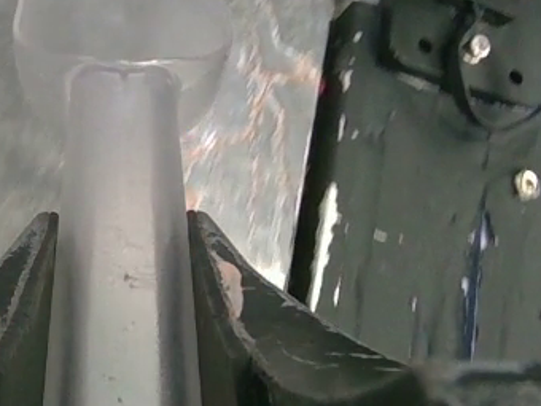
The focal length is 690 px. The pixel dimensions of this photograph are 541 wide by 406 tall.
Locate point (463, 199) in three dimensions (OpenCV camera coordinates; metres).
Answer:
(0.069, -0.002, 0.273)

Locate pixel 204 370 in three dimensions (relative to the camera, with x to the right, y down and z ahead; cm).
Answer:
(-1.1, 2.5, 10.7)

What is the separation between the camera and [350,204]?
255 millimetres

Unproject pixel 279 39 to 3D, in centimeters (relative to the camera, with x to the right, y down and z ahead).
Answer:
(0.2, -6.1, 25.8)

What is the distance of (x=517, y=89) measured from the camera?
0.286m

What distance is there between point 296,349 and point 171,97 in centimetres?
8.3

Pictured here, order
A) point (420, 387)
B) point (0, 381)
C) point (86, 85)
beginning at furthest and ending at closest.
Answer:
point (86, 85) > point (0, 381) > point (420, 387)

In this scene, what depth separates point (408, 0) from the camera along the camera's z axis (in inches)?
10.81

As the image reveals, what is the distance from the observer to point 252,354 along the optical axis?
7.9cm

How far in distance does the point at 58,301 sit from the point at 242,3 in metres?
0.169

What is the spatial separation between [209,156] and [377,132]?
6.7 centimetres

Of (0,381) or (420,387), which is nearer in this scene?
(420,387)

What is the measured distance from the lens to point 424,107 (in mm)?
275

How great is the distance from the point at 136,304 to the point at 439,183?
6.99 inches

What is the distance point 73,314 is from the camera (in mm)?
113

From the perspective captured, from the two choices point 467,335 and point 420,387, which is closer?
point 420,387

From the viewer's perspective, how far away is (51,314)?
11.2 centimetres

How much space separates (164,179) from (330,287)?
0.123m

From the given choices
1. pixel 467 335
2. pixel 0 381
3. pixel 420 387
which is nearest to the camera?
pixel 420 387

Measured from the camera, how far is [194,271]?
0.120 metres

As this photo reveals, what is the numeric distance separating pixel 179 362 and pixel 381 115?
0.174 m

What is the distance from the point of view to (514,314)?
0.270 m

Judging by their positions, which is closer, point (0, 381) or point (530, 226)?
point (0, 381)
